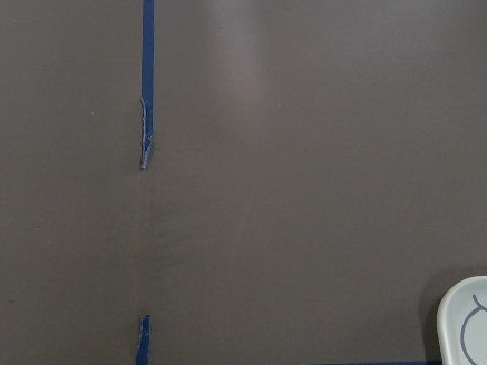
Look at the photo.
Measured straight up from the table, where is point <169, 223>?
0 mm.

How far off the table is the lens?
390 mm.

